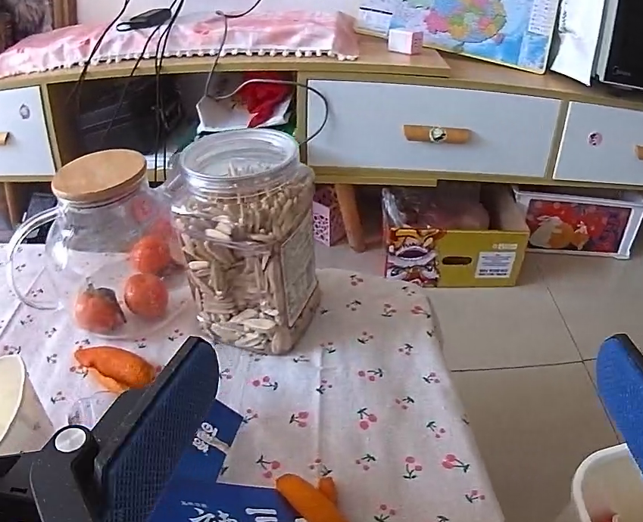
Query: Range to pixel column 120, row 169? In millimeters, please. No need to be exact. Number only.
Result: 347
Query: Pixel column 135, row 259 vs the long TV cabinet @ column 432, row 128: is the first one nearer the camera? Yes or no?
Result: yes
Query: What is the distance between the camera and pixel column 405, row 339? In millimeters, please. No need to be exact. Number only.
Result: 376
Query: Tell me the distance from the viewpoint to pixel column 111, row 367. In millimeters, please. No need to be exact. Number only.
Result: 326
